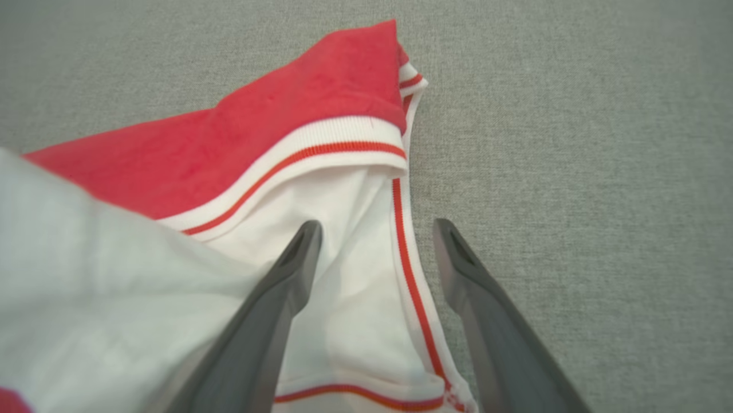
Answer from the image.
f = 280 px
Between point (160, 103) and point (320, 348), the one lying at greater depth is point (160, 103).
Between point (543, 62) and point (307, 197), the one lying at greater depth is point (543, 62).
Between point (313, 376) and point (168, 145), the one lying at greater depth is point (168, 145).
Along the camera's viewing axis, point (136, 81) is 178 millimetres out.
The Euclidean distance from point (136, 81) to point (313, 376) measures 208 millimetres.
